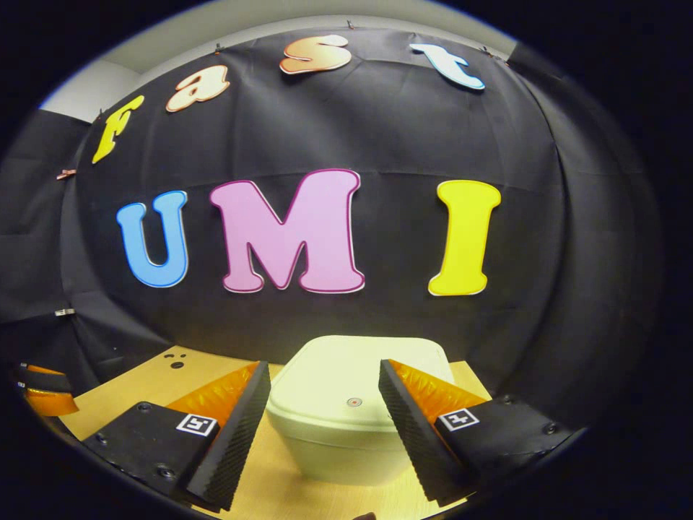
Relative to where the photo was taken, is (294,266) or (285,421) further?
(294,266)

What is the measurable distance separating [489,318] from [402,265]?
12.79 inches

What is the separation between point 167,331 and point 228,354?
0.262 metres

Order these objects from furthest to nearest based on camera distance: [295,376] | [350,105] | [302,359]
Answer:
[350,105], [302,359], [295,376]

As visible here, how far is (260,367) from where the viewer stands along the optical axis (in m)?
0.127

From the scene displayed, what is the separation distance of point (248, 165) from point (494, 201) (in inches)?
22.82

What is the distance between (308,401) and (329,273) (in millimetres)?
352

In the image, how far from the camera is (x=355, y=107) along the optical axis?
0.426 m

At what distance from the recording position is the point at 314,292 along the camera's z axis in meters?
0.540

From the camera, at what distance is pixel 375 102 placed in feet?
1.375

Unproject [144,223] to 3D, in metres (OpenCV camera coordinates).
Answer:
(-0.556, -0.125, 0.456)

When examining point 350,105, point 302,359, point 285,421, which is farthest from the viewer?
point 350,105

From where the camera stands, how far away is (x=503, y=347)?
0.568 m

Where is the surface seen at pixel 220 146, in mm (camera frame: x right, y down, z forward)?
(-307, -333, 456)

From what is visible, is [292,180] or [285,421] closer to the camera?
[285,421]

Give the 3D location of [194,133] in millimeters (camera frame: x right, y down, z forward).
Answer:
(-394, -397, 435)

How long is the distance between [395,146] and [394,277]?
1.083 feet

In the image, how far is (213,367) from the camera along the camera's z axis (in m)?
0.595

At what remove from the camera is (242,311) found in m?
0.567

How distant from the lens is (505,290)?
0.514 m

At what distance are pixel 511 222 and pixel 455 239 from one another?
6.91 inches

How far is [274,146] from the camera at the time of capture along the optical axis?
457mm

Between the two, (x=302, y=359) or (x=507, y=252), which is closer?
(x=302, y=359)
